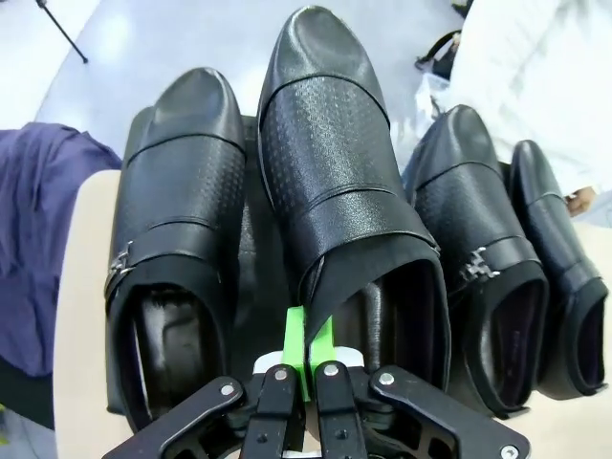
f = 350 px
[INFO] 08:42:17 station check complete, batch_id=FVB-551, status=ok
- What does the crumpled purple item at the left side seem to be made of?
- Fabric
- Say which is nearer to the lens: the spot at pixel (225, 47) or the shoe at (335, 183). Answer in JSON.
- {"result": "shoe at (335, 183)"}
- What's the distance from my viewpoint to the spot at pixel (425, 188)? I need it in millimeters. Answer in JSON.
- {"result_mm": 277}
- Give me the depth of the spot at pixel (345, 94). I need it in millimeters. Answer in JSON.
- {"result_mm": 164}
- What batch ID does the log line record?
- FVB-551
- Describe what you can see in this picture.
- Your gripper with green fingertips is at the opening of one of four black shoes on a light-coloured surface, with purple fabric to the left and white material in the background.
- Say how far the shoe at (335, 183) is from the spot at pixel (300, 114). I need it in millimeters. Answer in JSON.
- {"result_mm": 43}
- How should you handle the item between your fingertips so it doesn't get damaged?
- Grip the edge gently and avoid creasing it
